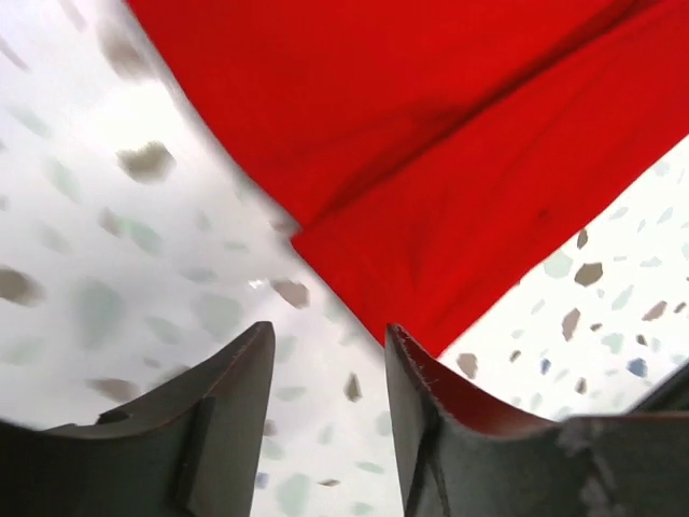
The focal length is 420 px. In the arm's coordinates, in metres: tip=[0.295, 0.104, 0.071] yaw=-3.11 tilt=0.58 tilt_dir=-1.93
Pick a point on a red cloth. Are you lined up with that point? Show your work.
Red cloth: pixel (438, 139)
Going straight down, the gripper lands at: (301, 274)
Gap right in the picture ≈ 0.067 m
Gap up in the picture ≈ 0.063 m
Picture right, in the arm's axes = (cos(yaw), sin(yaw)) = (cos(-3.11), sin(-3.11)) = (-1.000, -0.032)
Picture up, in the arm's axes = (-sin(yaw), cos(yaw)) = (0.032, -1.000)
Move = gap right × picture right + gap up × picture up = 0.067 × (-1.000, -0.032) + 0.063 × (0.032, -1.000) = (-0.065, -0.065) m
Goal = tip + move = (0.295, 0.104) + (-0.065, -0.065) = (0.230, 0.039) m
Distance to move = √((-0.065)² + (-0.065)²) = 0.092 m
Lined up (within 0.02 m)? 0.092 ≥ 0.02, so no
